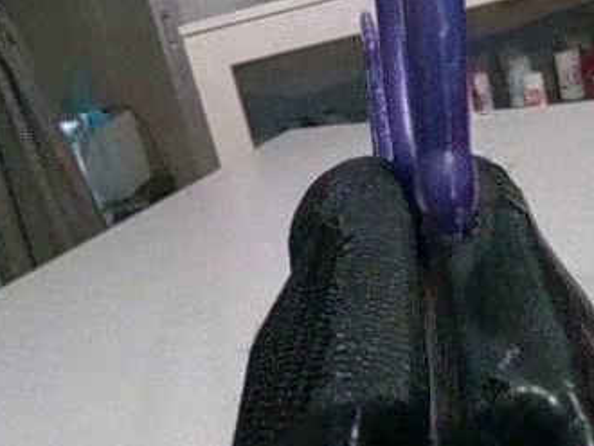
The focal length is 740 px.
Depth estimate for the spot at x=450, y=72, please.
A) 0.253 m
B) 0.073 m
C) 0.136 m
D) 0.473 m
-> B
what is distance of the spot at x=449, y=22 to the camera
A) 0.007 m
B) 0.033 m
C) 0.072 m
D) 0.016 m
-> C
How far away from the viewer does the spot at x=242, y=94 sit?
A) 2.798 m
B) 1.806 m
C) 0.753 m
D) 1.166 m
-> D
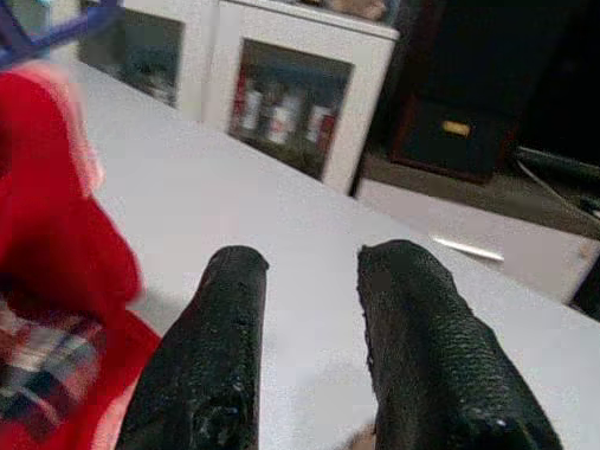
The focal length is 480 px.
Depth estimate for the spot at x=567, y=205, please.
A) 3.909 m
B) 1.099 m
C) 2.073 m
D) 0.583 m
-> B
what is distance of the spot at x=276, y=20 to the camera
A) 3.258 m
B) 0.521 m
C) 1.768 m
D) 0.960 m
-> D
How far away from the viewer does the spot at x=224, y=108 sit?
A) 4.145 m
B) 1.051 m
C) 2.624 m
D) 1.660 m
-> B
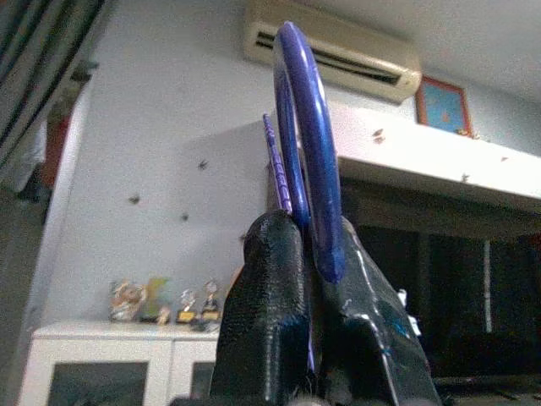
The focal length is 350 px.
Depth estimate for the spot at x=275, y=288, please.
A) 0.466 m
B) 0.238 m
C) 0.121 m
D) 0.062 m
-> D
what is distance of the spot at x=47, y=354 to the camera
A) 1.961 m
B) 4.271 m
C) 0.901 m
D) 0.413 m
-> C
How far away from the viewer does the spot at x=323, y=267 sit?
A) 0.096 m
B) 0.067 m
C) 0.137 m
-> B
